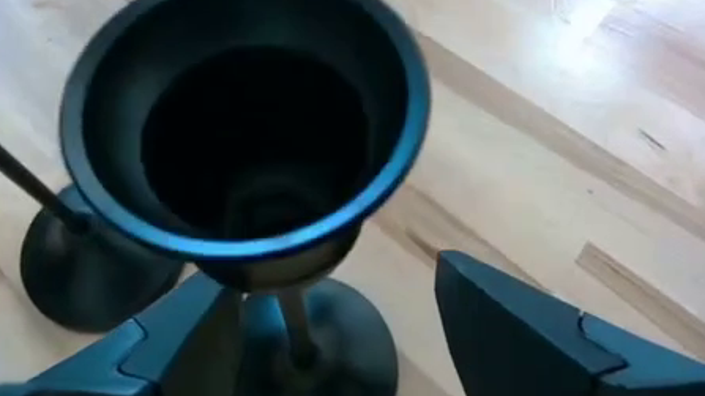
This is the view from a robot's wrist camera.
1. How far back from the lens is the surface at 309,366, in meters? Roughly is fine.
approx. 0.18 m
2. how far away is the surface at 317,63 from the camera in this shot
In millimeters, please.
approx. 64 mm
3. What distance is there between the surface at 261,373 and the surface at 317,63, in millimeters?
approx. 149 mm
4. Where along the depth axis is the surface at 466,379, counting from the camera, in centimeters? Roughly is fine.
approx. 10 cm
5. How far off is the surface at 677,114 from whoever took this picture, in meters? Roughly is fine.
approx. 0.25 m
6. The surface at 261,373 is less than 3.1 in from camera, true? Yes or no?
no
